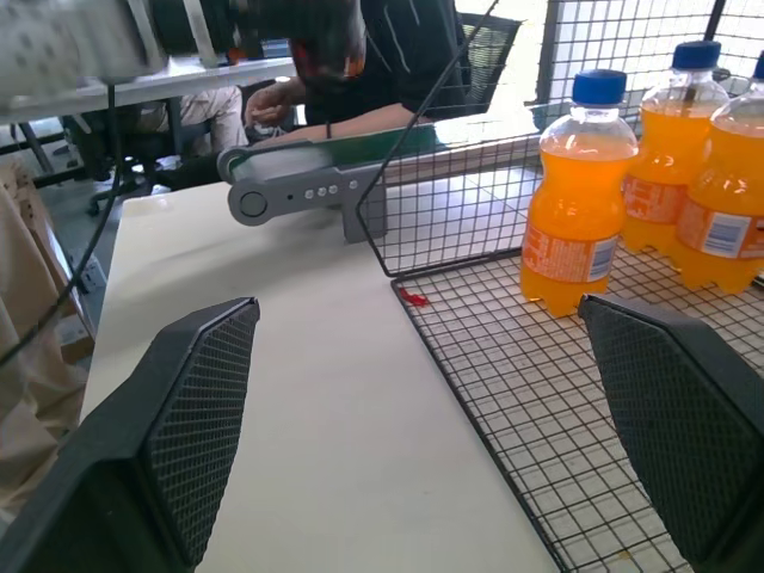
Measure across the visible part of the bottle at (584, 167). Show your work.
True span ≈ 16.5 cm
Edge pixels: (561, 314), (600, 69)
Span in pixels = √((600 − 561)² + (314 − 69)²) = 248 px
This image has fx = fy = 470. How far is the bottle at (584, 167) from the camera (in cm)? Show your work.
Distance from the camera = focal length × true span ÷ span in pixels = 470 × 16.5 ÷ 248 = 31.3 cm
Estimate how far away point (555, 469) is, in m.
0.248
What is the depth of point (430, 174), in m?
0.456
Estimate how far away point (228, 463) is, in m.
0.080
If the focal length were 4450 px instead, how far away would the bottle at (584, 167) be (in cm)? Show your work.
Distance from the camera = focal length × true span ÷ span in pixels = 4450 × 16.5 ÷ 248 = 296.1 cm
